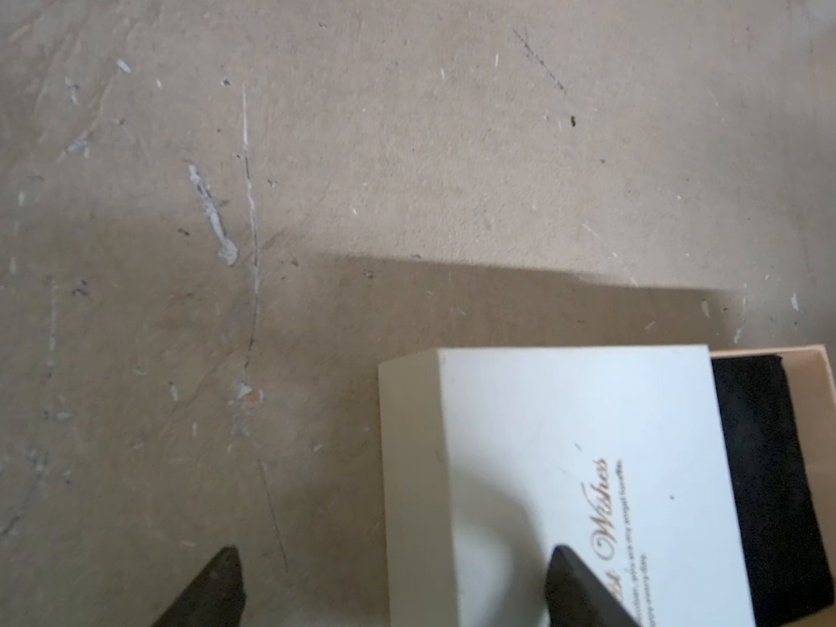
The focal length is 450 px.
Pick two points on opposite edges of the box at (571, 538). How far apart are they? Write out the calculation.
True span ≈ 9.5 cm
Opposite edges: (388, 547), (738, 531)
Span in the image = √((738 - 388)² + (547 - 531)²) = 350 px
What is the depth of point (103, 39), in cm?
11.3
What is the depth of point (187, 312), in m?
0.110
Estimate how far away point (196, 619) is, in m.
0.074
